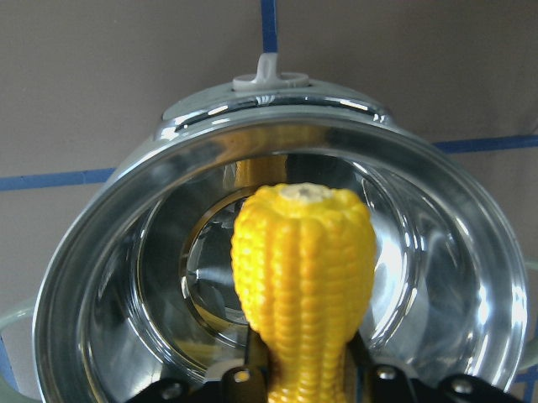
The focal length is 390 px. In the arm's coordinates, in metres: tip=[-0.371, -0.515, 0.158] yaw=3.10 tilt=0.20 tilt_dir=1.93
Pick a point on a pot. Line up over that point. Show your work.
Pot: pixel (137, 308)
Spot straight below the gripper: (301, 342)
Error right in the picture ≈ -0.091 m
Error up in the picture ≈ -0.033 m (as if seen from straight overhead; perspective puts the point's pixel above the landing spot)
Picture right, in the arm's axes = (cos(yaw), sin(yaw)) = (cos(3.10), sin(3.10)) = (-0.999, 0.042)
Picture up, in the arm's axes = (-sin(yaw), cos(yaw)) = (-0.042, -0.999)
Move = error right × picture right + error up × picture up = -0.091 × (-0.999, 0.042) + (-0.033) × (-0.042, -0.999) = (0.092, 0.029) m
Goal = tip + move = (-0.371, -0.515) + (0.092, 0.029) = (-0.279, -0.486) m
Distance to move = √(0.092² + 0.029²) = 0.096 m
Lined up before moving (within 0.02 m)? 0.096 ≥ 0.02, so no
